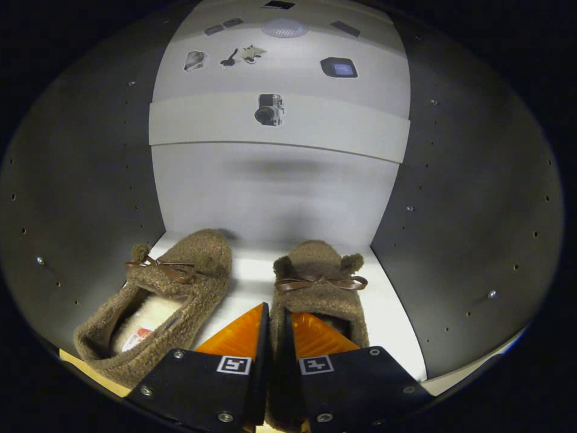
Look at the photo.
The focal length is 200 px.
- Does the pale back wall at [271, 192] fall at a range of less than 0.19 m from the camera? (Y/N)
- N.
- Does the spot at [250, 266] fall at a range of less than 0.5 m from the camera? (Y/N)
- Y.
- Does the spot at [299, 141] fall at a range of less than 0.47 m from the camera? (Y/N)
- Y.
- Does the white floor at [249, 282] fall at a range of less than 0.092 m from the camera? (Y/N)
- N.
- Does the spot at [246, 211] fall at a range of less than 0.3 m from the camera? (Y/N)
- Y.
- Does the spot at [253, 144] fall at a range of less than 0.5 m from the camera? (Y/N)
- Y.
